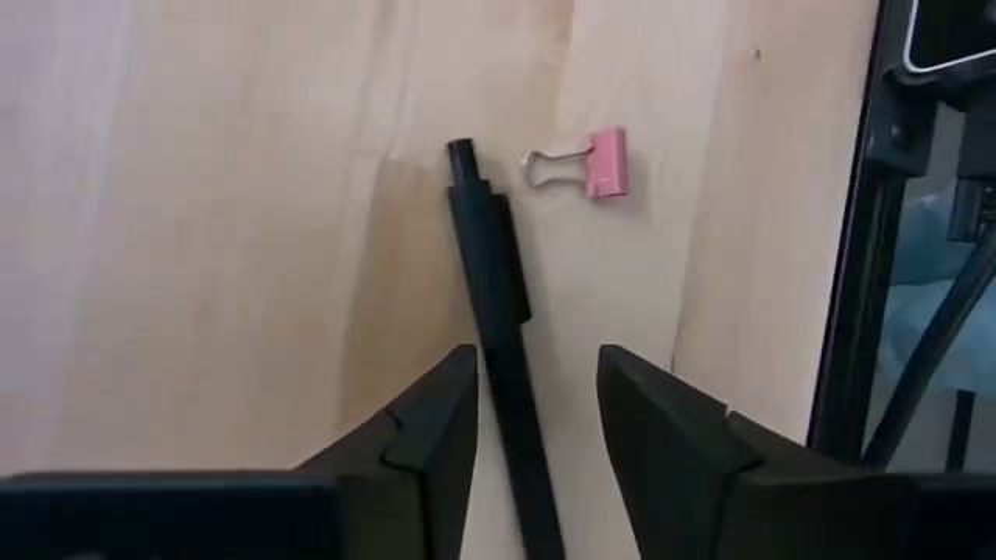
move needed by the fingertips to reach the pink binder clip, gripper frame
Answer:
right 1.6 cm / up 3.6 cm / forward 2.7 cm
